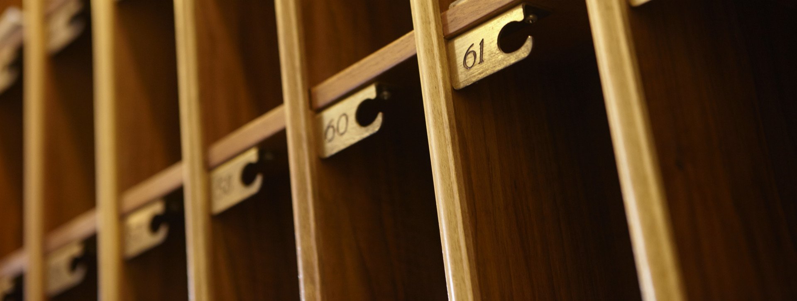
[request] How much is the distance from the spot at (643, 117) to the polished brass tag at (347, 121)? Reply in plain English.
[reply] The real-world distance between the spot at (643, 117) and the polished brass tag at (347, 121) is approximately 187 mm.
[request] I'd like the distance from the camera to the polished brass tag at (347, 121). Reply in plain English.
[reply] The distance from the camera to the polished brass tag at (347, 121) is 657 mm.
[request] Can you measure the spot at (128, 237) to the spot at (323, 202)? Reply in plain English.
[reply] Taking depth into account, the spot at (128, 237) and the spot at (323, 202) are 202 mm apart.
[request] Which is nearer to us in this shot, the spot at (323, 202) or the spot at (211, 73)? Reply in plain English.
[reply] Looking at the spot at (323, 202) and the spot at (211, 73), the camera sits closer to the spot at (323, 202).
[request] Please report the distance between the lens and the spot at (128, 237). Reply in plain English.
[reply] The spot at (128, 237) is at a depth of 807 mm.
[request] How far is the spot at (643, 117) from where the picture was taken? Reply in plain English.
[reply] The distance between the lens and the spot at (643, 117) is 521 mm.
